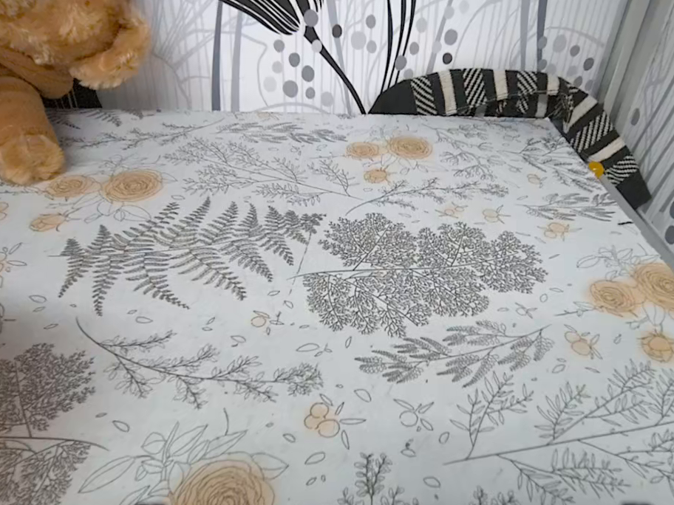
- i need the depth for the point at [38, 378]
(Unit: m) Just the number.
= 0.248
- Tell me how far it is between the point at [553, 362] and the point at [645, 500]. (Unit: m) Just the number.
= 0.072
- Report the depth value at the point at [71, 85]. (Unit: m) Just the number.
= 0.413
